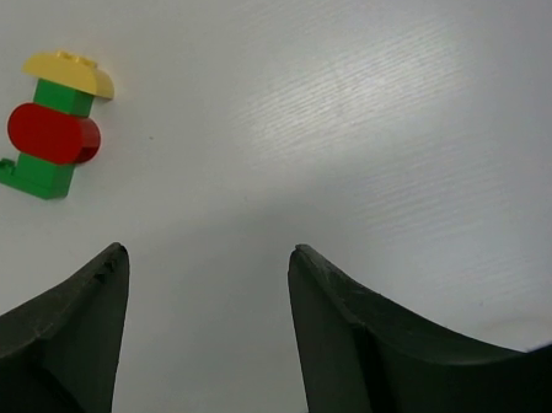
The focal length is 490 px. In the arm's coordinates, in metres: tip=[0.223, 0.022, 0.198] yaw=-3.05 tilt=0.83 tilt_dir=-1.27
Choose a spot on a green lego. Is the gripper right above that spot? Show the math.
Green lego: at (55, 96)
Going straight down, the gripper lands at: (273, 200)
Gap right in the picture ≈ -0.150 m
Gap up in the picture ≈ 0.076 m
Picture right, in the arm's axes = (cos(yaw), sin(yaw)) = (cos(-3.05), sin(-3.05)) = (-0.996, -0.091)
Picture up, in the arm's axes = (-sin(yaw), cos(yaw)) = (0.091, -0.996)
Move = gap right · picture right + gap up · picture up = -0.150 · (-0.996, -0.091) + 0.076 · (0.091, -0.996) = (0.156, -0.062) m
Goal = tip + move = (0.223, 0.022) + (0.156, -0.062) = (0.379, -0.040) m
Length of the move = √(0.156² + (-0.062)²) = 0.168 m
Lined up (within 0.02 m)? 0.168 ≥ 0.02, so no
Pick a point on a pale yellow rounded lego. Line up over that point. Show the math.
Pale yellow rounded lego: at (62, 68)
Going straight down, the gripper lands at: (273, 200)
Gap right in the picture ≈ -0.144 m
Gap up in the picture ≈ 0.096 m
Picture right, in the arm's axes = (cos(yaw), sin(yaw)) = (cos(-3.05), sin(-3.05)) = (-0.996, -0.091)
Picture up, in the arm's axes = (-sin(yaw), cos(yaw)) = (0.091, -0.996)
Move = gap right · picture right + gap up · picture up = -0.144 · (-0.996, -0.091) + 0.096 · (0.091, -0.996) = (0.152, -0.083) m
Goal = tip + move = (0.223, 0.022) + (0.152, -0.083) = (0.375, -0.061) m
Length of the move = √(0.152² + (-0.083)²) = 0.173 m
Lined up before the move (within 0.02 m)? 0.173 ≥ 0.02, so no
